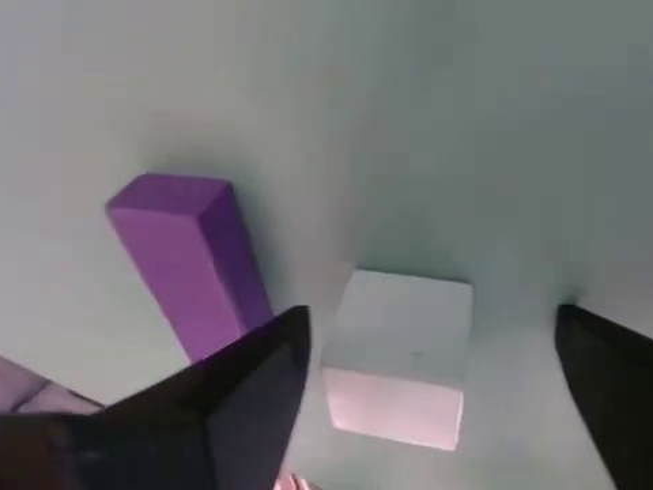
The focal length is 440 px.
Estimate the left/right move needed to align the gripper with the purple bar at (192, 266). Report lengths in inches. Close to 2.2 in left.
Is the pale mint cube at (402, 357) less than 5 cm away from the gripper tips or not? yes
